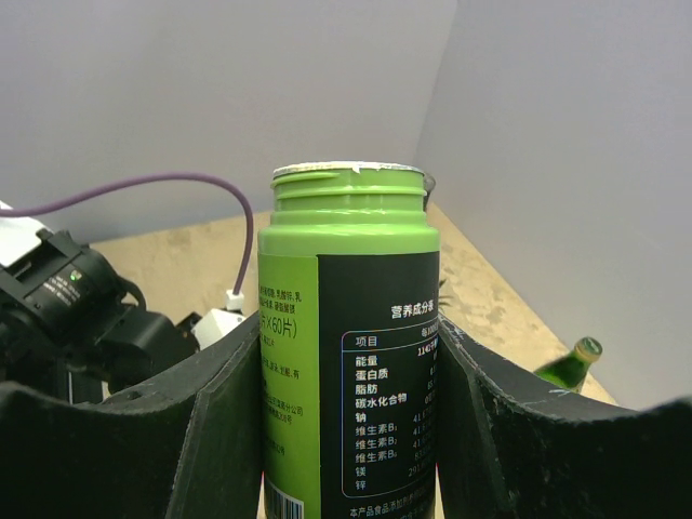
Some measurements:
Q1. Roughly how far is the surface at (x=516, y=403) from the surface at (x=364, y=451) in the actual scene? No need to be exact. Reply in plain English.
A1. distance from the surface at (x=516, y=403) to the surface at (x=364, y=451) is roughly 4 cm

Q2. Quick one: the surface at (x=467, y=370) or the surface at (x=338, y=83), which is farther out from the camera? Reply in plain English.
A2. When the surface at (x=338, y=83) and the surface at (x=467, y=370) are compared by camera distance, the farther is the surface at (x=338, y=83).

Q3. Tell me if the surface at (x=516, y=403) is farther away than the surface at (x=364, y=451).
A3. no

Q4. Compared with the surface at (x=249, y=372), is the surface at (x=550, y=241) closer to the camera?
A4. no

